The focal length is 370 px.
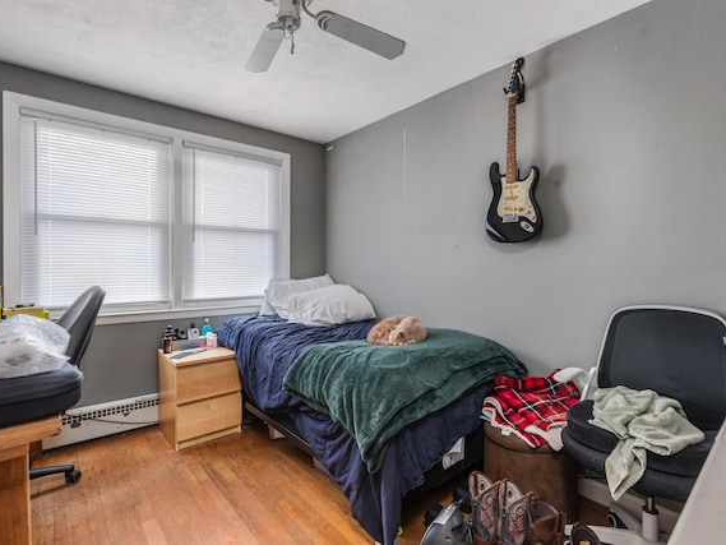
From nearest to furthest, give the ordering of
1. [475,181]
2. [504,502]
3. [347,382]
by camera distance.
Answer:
[504,502] < [347,382] < [475,181]

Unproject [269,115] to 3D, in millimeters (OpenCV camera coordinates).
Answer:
(-773, -1318, 3122)

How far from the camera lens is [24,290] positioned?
8.08 feet

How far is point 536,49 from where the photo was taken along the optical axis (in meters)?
2.06

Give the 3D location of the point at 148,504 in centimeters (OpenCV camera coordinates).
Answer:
(-107, 117, 190)

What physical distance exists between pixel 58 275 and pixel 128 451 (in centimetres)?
126

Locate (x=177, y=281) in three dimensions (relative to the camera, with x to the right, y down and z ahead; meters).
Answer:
(-1.47, 0.07, 3.01)

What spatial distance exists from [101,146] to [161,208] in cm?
55

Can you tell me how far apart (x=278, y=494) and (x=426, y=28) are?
101 inches

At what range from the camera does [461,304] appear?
2530 millimetres

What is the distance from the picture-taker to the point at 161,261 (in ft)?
9.74

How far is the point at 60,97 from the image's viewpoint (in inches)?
100

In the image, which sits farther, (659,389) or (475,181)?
(475,181)

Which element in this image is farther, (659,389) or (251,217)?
(251,217)

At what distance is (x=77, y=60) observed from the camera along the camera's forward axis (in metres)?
2.34

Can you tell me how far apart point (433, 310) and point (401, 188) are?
40.5 inches

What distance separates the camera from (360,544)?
1.59 m

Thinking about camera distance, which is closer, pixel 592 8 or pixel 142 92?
pixel 592 8

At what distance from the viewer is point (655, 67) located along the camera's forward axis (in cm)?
166

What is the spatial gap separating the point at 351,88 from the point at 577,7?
142 centimetres

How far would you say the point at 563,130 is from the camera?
198cm

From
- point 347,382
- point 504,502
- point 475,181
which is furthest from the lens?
point 475,181

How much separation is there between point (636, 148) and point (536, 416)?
4.51 ft
